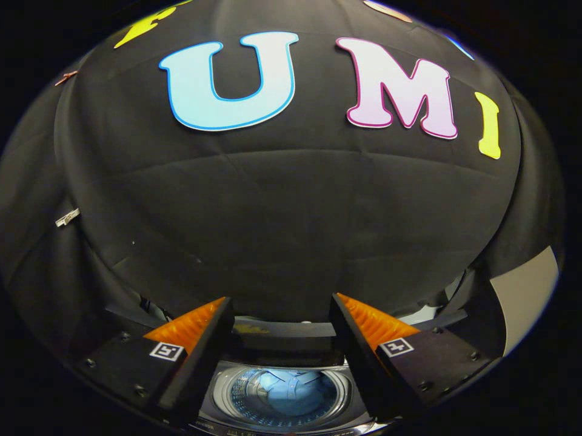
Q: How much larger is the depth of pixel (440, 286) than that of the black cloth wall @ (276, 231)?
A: 21.5 cm
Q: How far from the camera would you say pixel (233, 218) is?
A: 49.8 cm
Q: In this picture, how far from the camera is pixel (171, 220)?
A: 48.9 cm
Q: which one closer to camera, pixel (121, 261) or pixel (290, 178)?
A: pixel (290, 178)
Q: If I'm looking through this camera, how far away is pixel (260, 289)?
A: 63.3 cm
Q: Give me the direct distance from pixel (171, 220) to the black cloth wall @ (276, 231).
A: 30.3 cm
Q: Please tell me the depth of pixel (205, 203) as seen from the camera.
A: 47.3 cm
